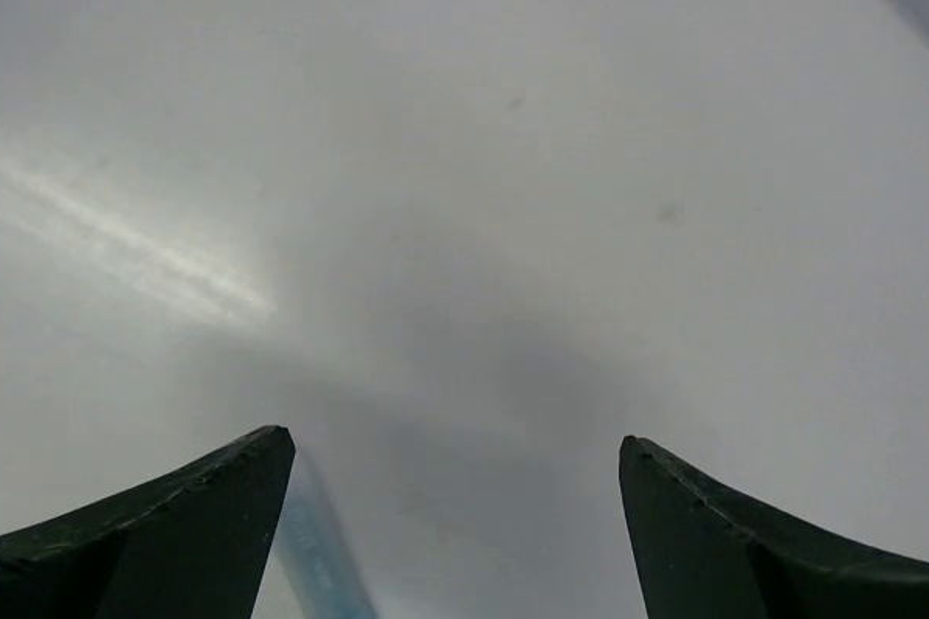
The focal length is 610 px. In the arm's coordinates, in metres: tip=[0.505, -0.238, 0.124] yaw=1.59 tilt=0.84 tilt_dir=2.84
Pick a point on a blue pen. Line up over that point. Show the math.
Blue pen: pixel (318, 567)
Spot straight below the gripper: (378, 394)
Gap right in the image ≈ -0.025 m
Gap up in the image ≈ -0.066 m
Image right, in the arm's axes = (cos(yaw), sin(yaw)) = (cos(1.59), sin(1.59)) = (-0.019, 1.000)
Image up, in the arm's axes = (-sin(yaw), cos(yaw)) = (-1.000, -0.019)
Move = gap right × image right + gap up × image up = -0.025 × (-0.019, 1.000) + (-0.066) × (-1.000, -0.019) = (0.066, -0.024) m
Goal = tip + move = (0.505, -0.238) + (0.066, -0.024) = (0.571, -0.262) m
Distance to move = √(0.066² + (-0.024)²) = 0.070 m
Already lined up (within 0.02 m)? 0.070 ≥ 0.02, so no
